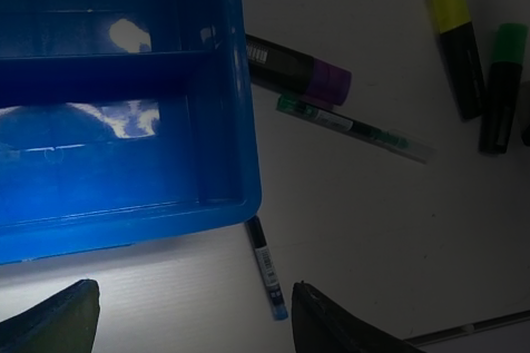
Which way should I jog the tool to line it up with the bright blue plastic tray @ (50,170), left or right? left
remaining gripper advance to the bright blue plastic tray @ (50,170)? 12.2 centimetres
